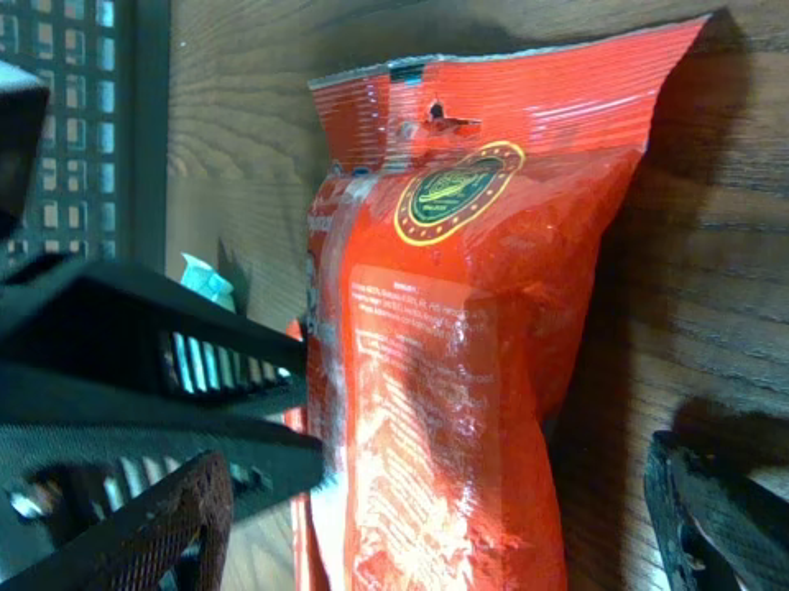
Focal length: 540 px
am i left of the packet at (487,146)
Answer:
Yes
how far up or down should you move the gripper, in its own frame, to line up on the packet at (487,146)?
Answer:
Up by 5.2 centimetres
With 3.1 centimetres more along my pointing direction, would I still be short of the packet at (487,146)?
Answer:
Yes
